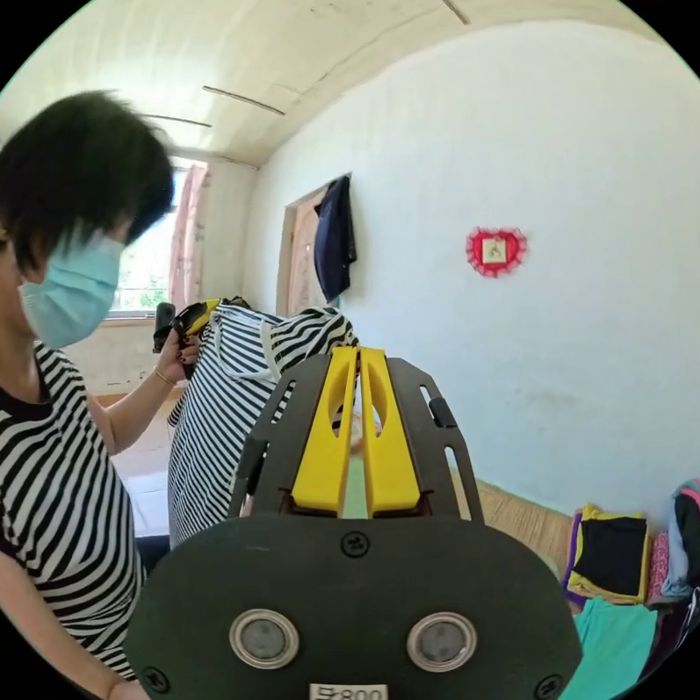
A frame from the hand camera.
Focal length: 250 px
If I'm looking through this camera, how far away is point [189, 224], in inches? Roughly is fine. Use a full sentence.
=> The estimated depth of point [189, 224] from the camera is 95 in.
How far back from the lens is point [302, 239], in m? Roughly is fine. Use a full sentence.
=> Measured from the camera, point [302, 239] is 2.08 m away.
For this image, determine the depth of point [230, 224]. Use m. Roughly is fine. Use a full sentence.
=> Measured from the camera, point [230, 224] is 2.77 m away.
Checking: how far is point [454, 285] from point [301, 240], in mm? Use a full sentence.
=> Measured in 3D, the distance from point [454, 285] to point [301, 240] is 1533 mm.
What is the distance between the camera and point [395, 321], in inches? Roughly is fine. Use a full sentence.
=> From where the picture was taken, point [395, 321] is about 53 in away.
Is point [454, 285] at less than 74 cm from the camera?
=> No.
